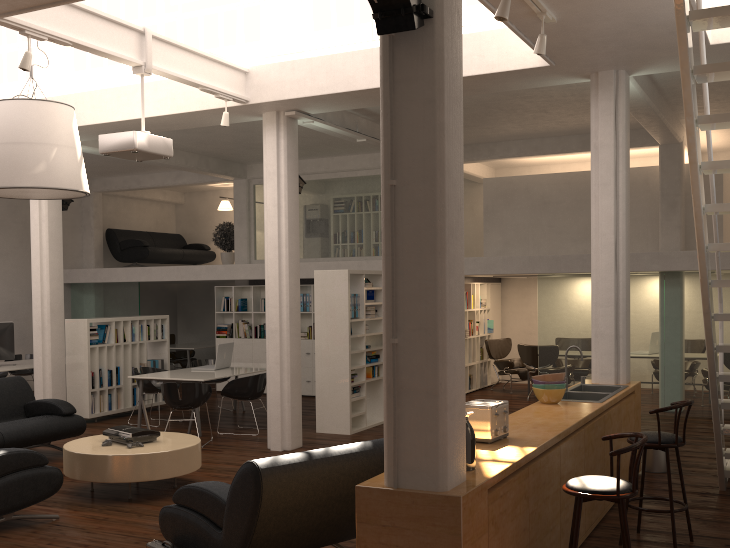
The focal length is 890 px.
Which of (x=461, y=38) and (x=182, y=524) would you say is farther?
(x=182, y=524)

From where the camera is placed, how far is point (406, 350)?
5.32 m

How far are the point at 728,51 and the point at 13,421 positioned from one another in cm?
1026

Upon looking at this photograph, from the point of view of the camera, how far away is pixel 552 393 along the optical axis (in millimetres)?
9088

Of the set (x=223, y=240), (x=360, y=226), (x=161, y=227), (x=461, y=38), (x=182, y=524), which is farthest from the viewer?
(x=161, y=227)

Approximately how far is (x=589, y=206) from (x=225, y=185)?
10821 millimetres

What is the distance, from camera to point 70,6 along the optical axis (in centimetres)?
940

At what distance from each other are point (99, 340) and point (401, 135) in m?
12.2

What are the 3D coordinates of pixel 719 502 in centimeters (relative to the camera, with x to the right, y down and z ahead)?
(387, 250, 974)

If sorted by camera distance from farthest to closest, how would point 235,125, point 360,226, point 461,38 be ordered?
point 360,226 > point 235,125 > point 461,38

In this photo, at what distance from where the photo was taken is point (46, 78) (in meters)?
15.5

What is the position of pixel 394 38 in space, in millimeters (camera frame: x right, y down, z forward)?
(173, -1402, 5379)

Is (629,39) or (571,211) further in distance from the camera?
(571,211)

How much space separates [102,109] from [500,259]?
793cm

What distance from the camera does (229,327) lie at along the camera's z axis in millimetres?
20595

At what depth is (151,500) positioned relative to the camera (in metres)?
9.92

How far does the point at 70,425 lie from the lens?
12485 mm

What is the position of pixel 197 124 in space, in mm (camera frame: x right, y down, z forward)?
(-2632, -2342, 13953)

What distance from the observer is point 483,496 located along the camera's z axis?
548 centimetres

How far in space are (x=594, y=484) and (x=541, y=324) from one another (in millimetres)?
11389

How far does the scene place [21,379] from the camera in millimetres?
13236

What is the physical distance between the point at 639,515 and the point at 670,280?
8674 millimetres
